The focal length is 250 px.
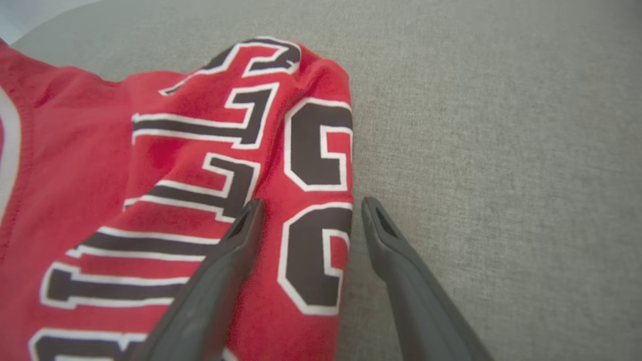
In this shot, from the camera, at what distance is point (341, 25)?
201 mm

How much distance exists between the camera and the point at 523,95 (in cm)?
13.1

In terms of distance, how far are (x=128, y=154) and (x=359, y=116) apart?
0.118 meters

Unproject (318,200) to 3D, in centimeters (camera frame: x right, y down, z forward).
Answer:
(-0.1, 0.0, 9.7)

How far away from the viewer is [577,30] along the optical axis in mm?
158

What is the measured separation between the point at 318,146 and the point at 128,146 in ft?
0.293

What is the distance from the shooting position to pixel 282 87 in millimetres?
108

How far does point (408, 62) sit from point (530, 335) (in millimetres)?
159

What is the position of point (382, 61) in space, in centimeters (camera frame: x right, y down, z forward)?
(4.1, -9.2, 16.4)

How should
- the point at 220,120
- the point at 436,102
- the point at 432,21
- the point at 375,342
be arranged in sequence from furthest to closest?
the point at 432,21, the point at 436,102, the point at 220,120, the point at 375,342

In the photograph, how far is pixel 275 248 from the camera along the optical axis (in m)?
0.090

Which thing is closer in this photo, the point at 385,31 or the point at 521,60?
the point at 521,60

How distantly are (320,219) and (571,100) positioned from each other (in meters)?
0.151

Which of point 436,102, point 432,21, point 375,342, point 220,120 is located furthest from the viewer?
point 432,21

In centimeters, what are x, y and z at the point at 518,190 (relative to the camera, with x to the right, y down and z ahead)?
(8.6, -0.4, 10.5)

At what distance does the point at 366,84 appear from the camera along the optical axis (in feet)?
0.503

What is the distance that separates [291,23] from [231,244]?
220mm

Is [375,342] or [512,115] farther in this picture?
[512,115]

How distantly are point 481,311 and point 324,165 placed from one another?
0.082m

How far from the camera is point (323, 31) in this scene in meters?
0.200

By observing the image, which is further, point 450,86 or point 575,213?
point 450,86

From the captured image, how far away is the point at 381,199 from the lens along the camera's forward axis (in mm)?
113

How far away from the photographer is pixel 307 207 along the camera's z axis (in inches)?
3.80
